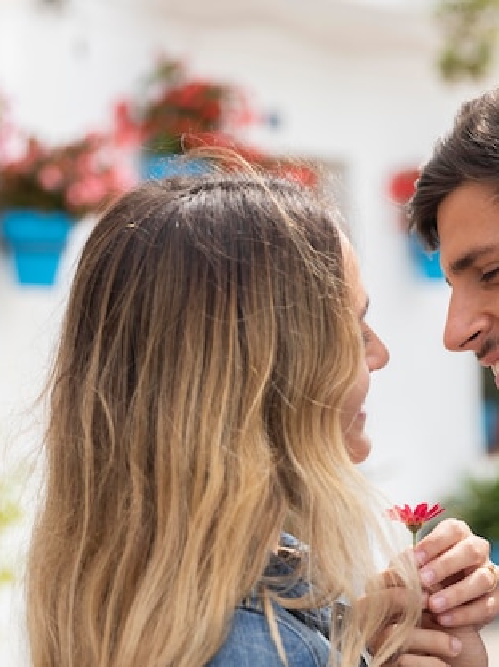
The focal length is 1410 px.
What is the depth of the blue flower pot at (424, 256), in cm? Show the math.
Edges: (413, 233), (427, 279)
Physical span: about 28.3 cm
Apparent span = sqrt((427 - 413)^2 + (279 - 233)^2) = 48 px
Distance from the camera = focal length * physical span / apparent span = 1410 * 28.3 / 48 = 831.3 cm
